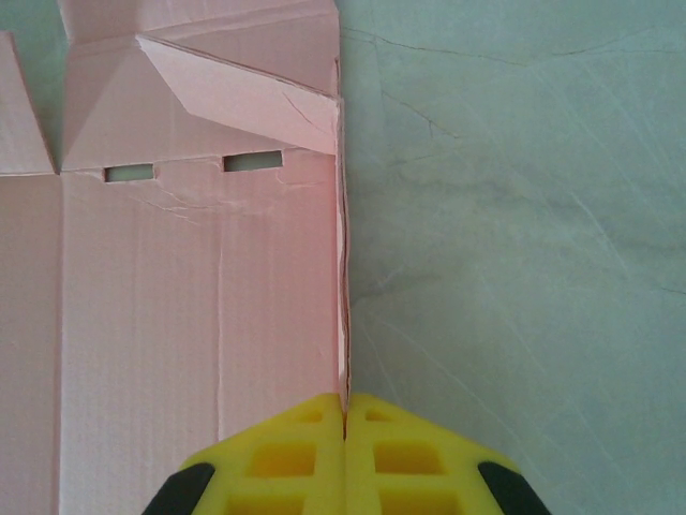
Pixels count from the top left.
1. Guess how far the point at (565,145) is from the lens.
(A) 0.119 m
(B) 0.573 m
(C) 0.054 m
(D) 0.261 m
(A)
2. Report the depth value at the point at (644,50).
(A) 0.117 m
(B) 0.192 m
(A)
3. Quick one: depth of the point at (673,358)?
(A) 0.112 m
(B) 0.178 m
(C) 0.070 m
(A)
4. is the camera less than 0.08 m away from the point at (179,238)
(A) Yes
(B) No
(B)
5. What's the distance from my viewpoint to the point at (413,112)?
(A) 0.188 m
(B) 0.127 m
(B)
